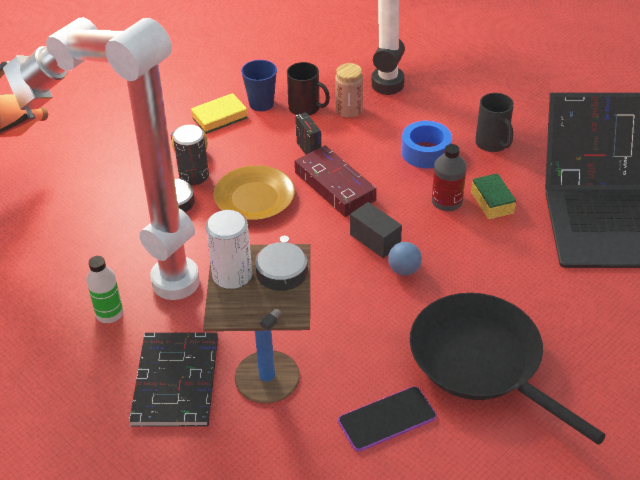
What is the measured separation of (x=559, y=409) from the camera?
5.500 feet

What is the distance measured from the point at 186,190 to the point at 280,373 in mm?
515

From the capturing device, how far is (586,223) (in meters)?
2.058

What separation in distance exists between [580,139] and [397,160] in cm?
39.9

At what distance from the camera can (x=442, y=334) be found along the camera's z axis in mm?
1867

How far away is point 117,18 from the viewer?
2.663 meters

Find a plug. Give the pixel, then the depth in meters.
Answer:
(270,319), 1.558 meters

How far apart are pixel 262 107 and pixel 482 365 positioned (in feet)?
2.883

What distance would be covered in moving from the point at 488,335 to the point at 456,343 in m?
0.064

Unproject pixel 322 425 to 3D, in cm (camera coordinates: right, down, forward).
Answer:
(0.4, 32.3, 173.2)

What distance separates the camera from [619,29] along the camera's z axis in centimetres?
258.4

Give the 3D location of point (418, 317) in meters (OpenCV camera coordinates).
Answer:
(0.183, 0.144, 1.845)

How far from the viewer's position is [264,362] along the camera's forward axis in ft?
5.751

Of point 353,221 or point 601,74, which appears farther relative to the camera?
point 601,74

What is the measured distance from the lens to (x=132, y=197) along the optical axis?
84.97 inches

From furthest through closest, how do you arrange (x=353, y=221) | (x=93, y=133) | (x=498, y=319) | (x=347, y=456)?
(x=93, y=133) → (x=353, y=221) → (x=498, y=319) → (x=347, y=456)

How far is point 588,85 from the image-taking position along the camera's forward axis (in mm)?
2415
